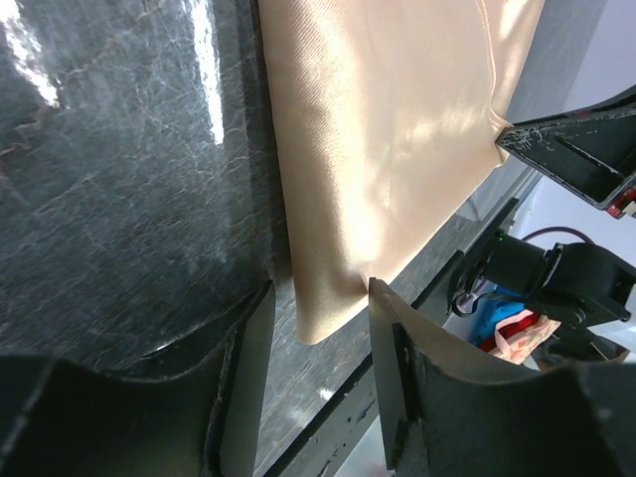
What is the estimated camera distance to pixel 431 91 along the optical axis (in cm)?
18.0

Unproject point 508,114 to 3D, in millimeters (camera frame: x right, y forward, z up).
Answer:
(160, 335, 109)

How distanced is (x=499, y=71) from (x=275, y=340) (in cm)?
21.0

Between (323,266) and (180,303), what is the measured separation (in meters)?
0.051

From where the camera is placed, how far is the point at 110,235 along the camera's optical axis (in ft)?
0.299

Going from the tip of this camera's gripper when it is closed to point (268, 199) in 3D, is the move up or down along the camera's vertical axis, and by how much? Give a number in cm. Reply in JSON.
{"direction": "up", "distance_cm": 3.2}

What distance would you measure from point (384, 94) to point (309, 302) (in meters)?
0.084

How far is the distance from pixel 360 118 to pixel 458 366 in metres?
0.090

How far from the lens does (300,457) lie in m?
0.269

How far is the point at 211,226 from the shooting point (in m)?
0.115

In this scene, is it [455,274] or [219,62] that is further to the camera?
[455,274]

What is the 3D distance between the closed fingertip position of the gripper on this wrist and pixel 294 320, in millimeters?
39

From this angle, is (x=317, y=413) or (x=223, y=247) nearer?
(x=223, y=247)

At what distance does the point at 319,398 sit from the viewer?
25.3 centimetres

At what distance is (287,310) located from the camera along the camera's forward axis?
0.566ft

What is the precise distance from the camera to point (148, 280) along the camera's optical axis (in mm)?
105

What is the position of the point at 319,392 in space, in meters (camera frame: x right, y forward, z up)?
(-0.003, 0.248, -0.097)

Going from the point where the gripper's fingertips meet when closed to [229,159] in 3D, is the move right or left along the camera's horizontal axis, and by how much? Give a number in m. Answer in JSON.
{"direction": "left", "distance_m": 0.025}

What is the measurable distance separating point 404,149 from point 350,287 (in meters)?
0.069

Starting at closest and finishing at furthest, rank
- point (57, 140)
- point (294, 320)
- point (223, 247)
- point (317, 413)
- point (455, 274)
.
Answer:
point (57, 140)
point (223, 247)
point (294, 320)
point (317, 413)
point (455, 274)

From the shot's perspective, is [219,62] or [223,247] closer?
[219,62]

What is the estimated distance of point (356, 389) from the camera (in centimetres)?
30.5

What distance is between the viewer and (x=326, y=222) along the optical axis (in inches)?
5.24

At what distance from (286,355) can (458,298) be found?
0.306m

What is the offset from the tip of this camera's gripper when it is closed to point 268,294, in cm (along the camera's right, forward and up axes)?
(-1.7, -1.8, 0.0)

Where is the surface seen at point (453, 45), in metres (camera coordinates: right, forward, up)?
(0.062, 0.183, 0.092)

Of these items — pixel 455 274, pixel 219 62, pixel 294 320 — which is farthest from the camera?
pixel 455 274
